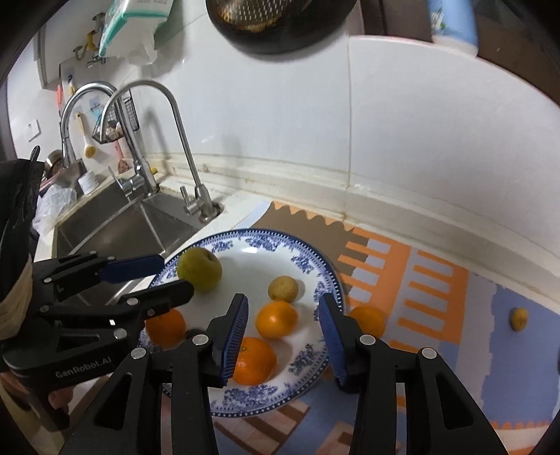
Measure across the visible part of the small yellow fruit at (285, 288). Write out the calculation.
Real span ≈ 2.9 cm
Edges: (268, 286), (299, 290)
Apparent span = √((299 − 268)² + (290 − 286)²) = 31 px
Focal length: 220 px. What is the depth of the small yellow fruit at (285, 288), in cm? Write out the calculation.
Distance from the camera = focal length × real span / apparent span = 220 × 2.9 / 31 = 20.6 cm
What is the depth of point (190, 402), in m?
0.045
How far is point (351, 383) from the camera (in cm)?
5.9
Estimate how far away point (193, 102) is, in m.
0.338
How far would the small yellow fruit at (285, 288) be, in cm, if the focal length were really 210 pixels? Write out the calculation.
Distance from the camera = focal length × real span / apparent span = 210 × 2.9 / 31 = 19.6 cm
